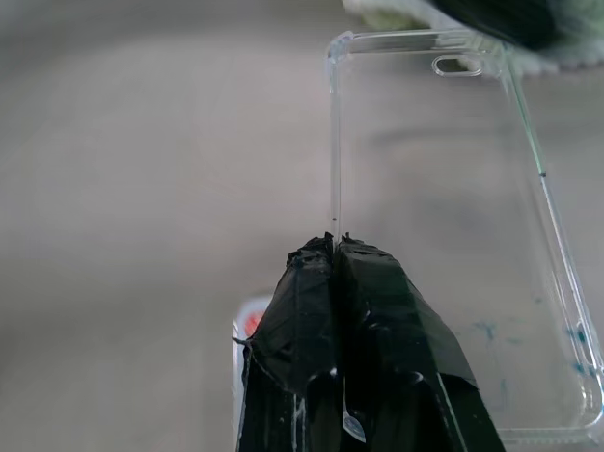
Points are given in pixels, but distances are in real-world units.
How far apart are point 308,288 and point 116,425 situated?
92mm

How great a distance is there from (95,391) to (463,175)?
0.483 ft

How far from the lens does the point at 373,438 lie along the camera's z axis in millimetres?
61

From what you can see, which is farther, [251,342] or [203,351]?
[203,351]

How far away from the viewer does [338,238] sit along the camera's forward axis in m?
0.135

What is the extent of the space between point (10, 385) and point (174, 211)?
7.9cm

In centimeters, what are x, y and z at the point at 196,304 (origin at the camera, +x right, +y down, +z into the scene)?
(-3.8, 2.8, 13.4)

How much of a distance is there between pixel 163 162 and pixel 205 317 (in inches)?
2.77

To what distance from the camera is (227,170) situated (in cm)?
15.8

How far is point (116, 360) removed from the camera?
0.126 meters

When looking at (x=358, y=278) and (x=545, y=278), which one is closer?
(x=358, y=278)

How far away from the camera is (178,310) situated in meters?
0.134

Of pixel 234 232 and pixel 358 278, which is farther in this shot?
pixel 234 232

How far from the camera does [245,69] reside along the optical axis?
0.184 meters

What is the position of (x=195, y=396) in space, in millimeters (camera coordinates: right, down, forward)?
(-34, 55, 121)

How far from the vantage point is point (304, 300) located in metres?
0.066

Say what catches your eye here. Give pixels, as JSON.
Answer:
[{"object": "clear plastic phone case", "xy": [453, 233]}]

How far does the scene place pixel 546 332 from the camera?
0.399 feet
